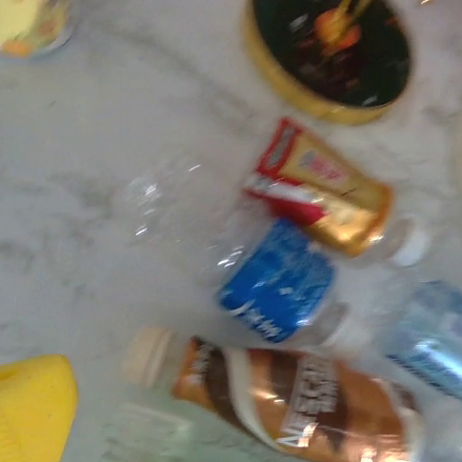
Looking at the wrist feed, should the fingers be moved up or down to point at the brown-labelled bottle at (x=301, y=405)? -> down
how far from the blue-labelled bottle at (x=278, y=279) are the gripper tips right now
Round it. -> approximately 12 centimetres
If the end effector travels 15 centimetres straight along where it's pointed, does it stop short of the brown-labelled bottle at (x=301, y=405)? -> no
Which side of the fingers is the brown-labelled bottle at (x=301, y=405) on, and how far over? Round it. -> right 1 centimetre
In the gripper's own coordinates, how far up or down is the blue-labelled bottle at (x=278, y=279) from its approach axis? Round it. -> down 5 centimetres
